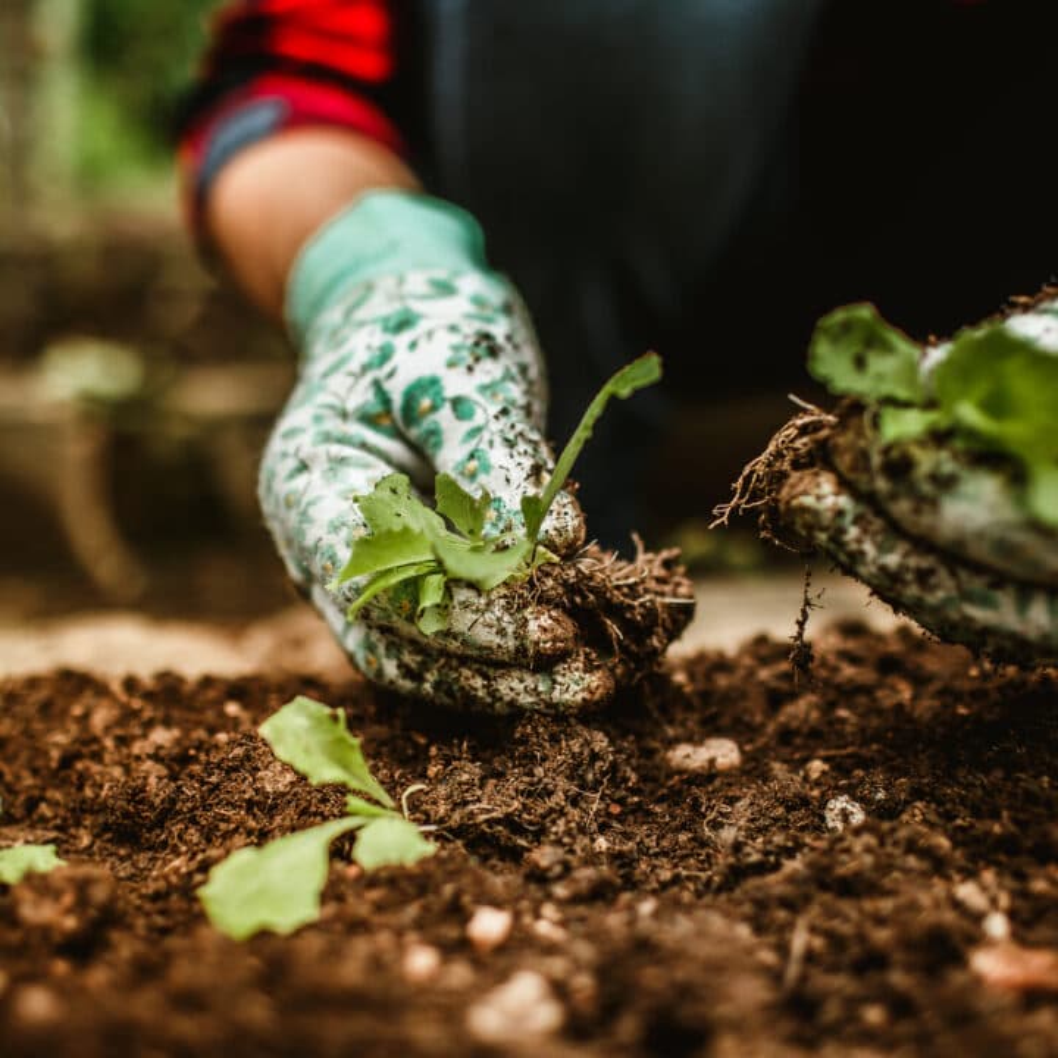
Looking at this photo, would you say the green glove cuff is nearer to the camera than the gardening glove seen at x=419, y=416? Answer yes or no.
No.
Along the viewing direction, how far away is the green leaf seen at x=584, y=432 in inches? Number only.
17.3
Compared with the light stone in soil seen at x=516, y=1011, is the lettuce seedling seen at x=462, y=526 closer to the camera? Answer yes or no.
No.
How far does the point at x=213, y=72 lie from the point of view of this shot in inches? Number only.
35.2
For this image, determine the depth of the point at x=537, y=908. In inches, please. Number only.
15.8
Does the point at x=579, y=112 sit beyond the 10 inches mark from the camera? Answer yes or no.
Yes.
The point at x=40, y=750 is less than 10 inches from camera, true? Answer yes or no.
No.
What is the distance between the point at x=40, y=750 and the green glove cuff seen at x=379, y=250, measured point to point in inches? Number only.
9.7
